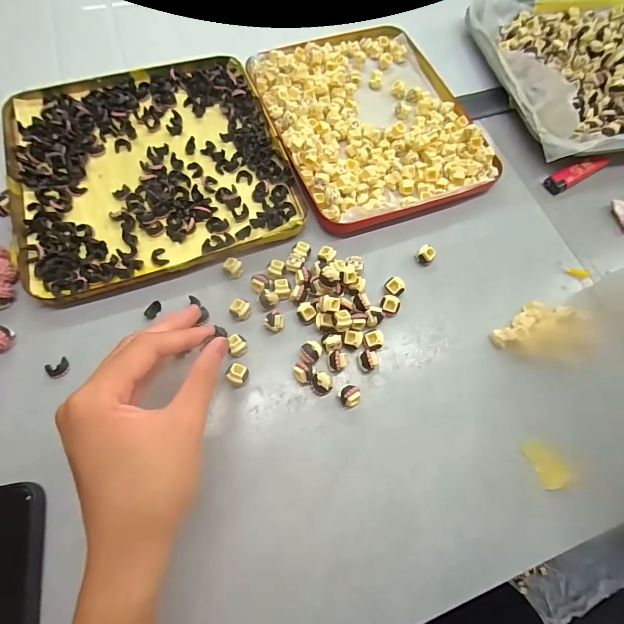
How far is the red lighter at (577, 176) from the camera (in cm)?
37.3
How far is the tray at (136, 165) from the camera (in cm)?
34.0
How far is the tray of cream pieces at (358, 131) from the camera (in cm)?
37.0
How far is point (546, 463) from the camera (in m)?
0.267
